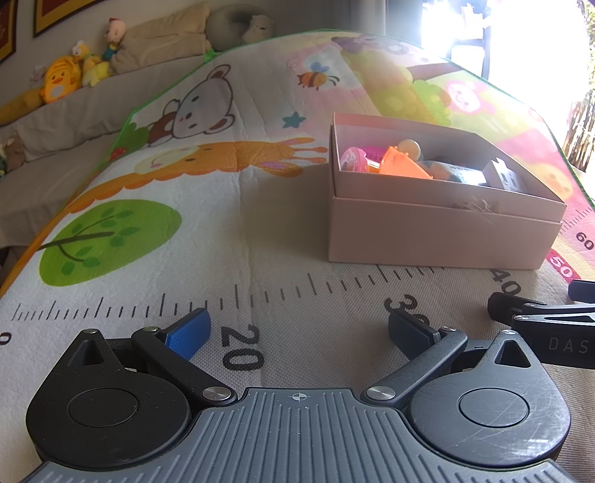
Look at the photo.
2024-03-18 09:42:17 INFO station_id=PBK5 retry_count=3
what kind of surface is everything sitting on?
a printed kids' play mat
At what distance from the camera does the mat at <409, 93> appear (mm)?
441 millimetres
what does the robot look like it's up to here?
it seems to be picking small items out of an open container or putting them in.
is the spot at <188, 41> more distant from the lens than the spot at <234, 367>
Yep
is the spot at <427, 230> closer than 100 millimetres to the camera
Nope
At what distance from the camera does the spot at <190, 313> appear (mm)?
129 millimetres
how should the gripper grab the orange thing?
from above, pinching it gently
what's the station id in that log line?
PBK5
